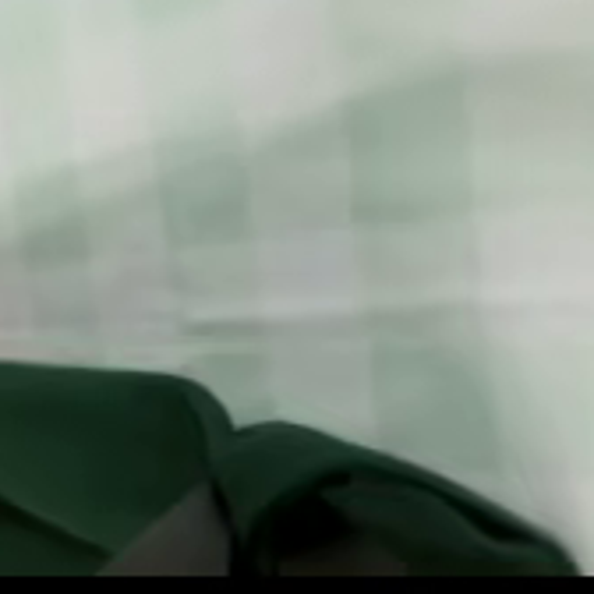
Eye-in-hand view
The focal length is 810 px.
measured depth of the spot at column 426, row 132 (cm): 24.4
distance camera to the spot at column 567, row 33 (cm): 22.3
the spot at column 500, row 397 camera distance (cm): 24.5
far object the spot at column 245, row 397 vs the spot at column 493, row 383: spot at column 245, row 397
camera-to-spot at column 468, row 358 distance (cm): 24.8
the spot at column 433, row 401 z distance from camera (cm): 25.7
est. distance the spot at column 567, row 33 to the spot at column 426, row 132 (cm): 4.5
